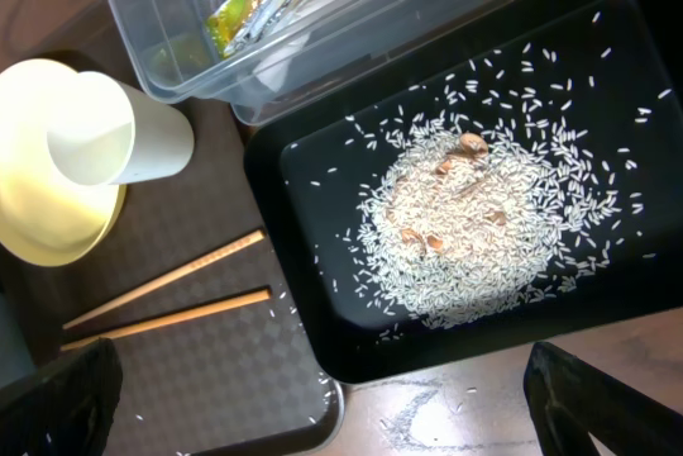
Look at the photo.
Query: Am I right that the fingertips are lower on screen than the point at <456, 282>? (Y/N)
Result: Y.
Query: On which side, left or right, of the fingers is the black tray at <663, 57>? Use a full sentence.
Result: Relative to the gripper, the black tray at <663, 57> is on the right.
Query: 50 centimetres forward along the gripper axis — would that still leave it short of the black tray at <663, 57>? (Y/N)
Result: N
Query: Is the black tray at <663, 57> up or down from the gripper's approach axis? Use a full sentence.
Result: For pointing at the black tray at <663, 57>, the required vertical shift in the gripper's frame is up.
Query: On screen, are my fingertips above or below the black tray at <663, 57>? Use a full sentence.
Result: The fingertips appear below the black tray at <663, 57> in the photo.
